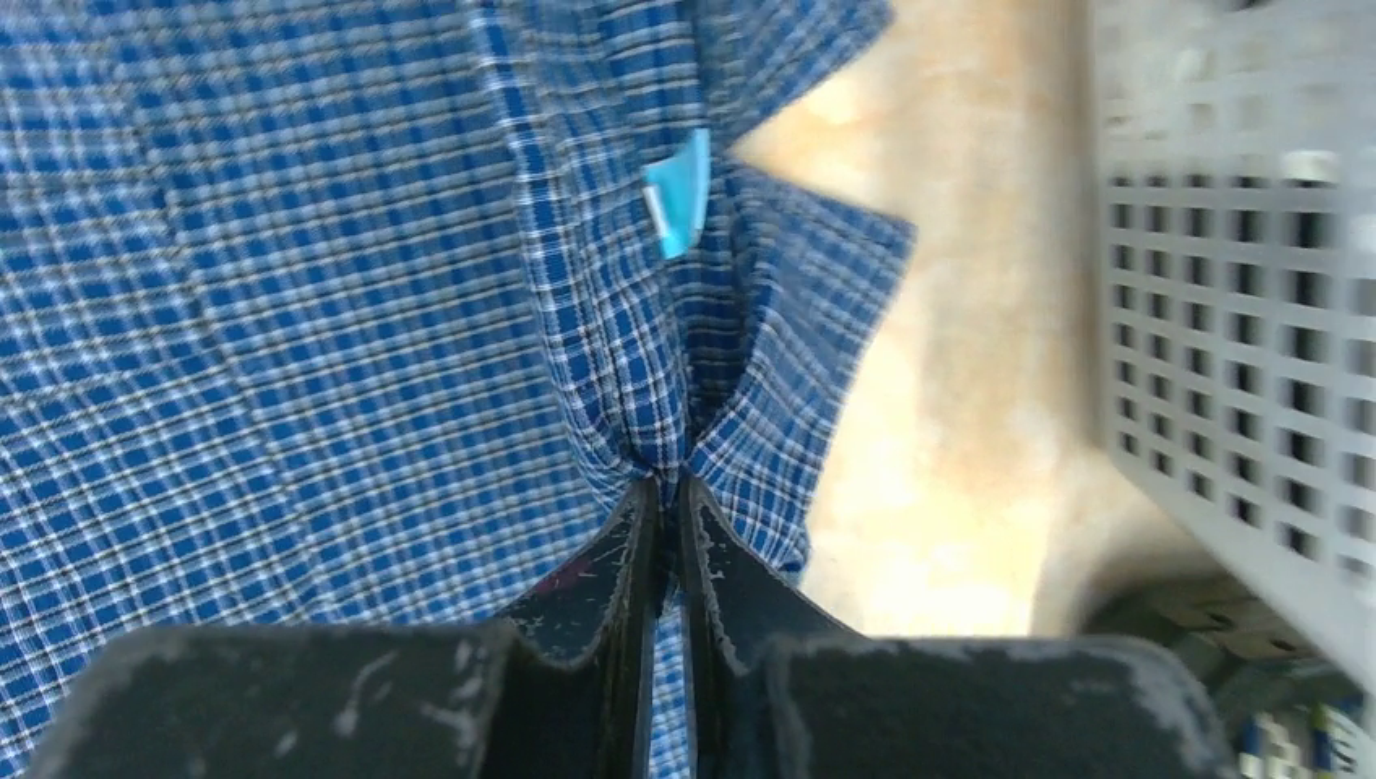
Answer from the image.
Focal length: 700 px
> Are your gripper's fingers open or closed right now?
They are nearly closed, with their tips pinching the fabric.
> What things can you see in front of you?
Blue checked shirt-like cloth, light-blue tag, white plastic basket, pale surface, gripper fingers
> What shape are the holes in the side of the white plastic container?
The holes are roughly square and arranged in a grid.
